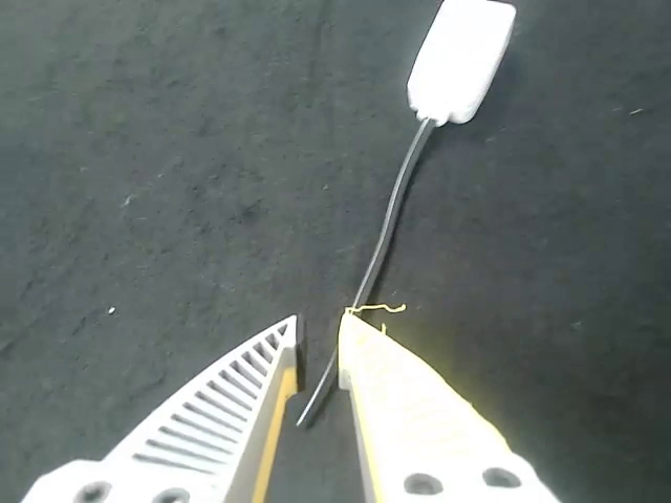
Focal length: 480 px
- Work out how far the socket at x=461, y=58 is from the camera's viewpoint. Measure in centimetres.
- It's roughly 19.5 cm from the lens.
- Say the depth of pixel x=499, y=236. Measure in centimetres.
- Approximately 18.8 cm.
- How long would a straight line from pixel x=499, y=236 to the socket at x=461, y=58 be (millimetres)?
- 74 mm
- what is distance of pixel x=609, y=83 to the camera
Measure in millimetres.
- Roughly 205 mm.
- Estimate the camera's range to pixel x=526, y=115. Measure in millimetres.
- Maybe 204 mm.
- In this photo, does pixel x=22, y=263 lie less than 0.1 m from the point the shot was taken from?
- no
